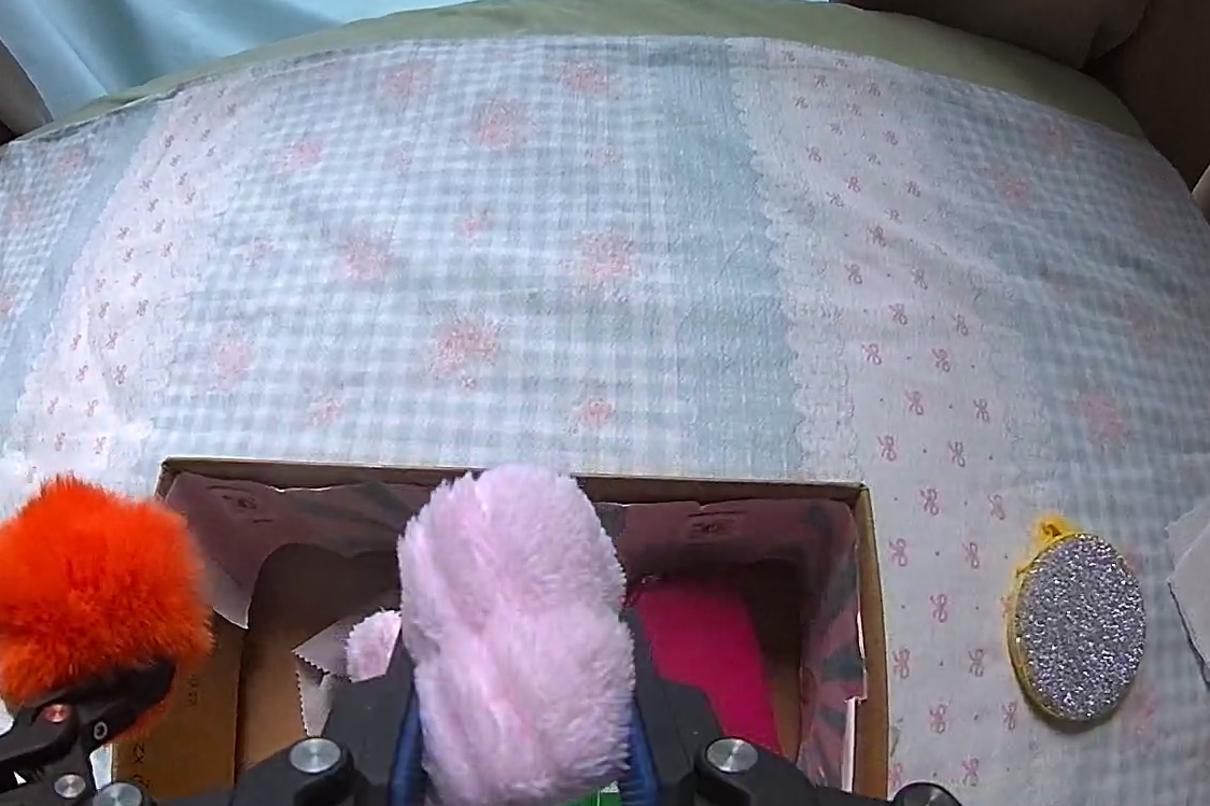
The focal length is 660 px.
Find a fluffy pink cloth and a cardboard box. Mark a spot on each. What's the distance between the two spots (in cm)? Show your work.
Fluffy pink cloth: pixel (511, 628), depth ≈ 9.3 cm
Cardboard box: pixel (236, 711), depth ≈ 32.4 cm
Offset in the image plane ≈ 19.1 cm
Depth offset = 32.4 - 9.3 = 23.1 cm
Total distance = √(offset in the image plane² + depth offset²) = √(19.1² + 23.1²) = 30.0 cm
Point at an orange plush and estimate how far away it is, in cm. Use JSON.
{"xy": [86, 584], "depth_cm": 13.4}
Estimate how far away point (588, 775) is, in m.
0.085
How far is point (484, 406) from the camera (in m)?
0.383
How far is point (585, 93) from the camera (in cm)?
47.0
